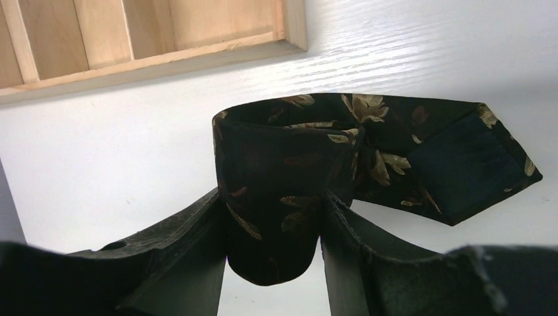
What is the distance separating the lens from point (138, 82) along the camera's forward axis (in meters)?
0.26

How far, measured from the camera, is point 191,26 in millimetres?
228

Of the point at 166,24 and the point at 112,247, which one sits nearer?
the point at 112,247

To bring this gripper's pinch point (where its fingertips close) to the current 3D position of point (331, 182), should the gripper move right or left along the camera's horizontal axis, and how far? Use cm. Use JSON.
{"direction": "right", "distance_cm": 2.6}

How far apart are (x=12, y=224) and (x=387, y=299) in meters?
0.53

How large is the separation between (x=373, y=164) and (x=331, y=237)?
0.352 feet

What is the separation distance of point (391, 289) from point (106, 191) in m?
0.34

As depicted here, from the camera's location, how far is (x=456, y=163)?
175mm

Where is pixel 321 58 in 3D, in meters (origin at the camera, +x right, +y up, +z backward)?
(0.027, 0.073, -0.201)

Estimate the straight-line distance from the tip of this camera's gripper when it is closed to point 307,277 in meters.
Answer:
0.13

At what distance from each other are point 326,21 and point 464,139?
0.12m

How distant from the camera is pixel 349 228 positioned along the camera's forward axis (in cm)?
8.9

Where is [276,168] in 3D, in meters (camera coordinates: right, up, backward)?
(-0.002, -0.003, -0.110)

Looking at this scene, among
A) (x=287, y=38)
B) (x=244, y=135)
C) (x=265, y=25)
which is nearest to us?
(x=244, y=135)

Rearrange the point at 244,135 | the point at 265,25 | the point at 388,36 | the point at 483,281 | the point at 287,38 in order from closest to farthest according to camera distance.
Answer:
1. the point at 483,281
2. the point at 244,135
3. the point at 287,38
4. the point at 388,36
5. the point at 265,25

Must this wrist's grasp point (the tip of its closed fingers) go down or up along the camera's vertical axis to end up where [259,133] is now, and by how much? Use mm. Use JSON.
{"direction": "up", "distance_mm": 27}

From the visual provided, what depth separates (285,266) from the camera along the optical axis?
0.12m

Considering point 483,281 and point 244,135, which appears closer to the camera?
point 483,281

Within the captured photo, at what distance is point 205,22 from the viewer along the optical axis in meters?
0.22

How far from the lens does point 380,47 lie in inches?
7.32

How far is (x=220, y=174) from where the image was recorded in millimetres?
120

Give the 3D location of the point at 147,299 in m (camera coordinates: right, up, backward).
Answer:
(-0.029, -0.029, -0.060)

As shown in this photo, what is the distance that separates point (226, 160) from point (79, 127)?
27.6 centimetres

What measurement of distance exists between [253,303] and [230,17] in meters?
0.25

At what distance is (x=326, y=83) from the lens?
20.3 cm

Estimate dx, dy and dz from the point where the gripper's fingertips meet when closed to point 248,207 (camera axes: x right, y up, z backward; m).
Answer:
(-0.009, -0.002, 0.034)

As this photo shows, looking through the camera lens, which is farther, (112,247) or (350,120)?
(350,120)
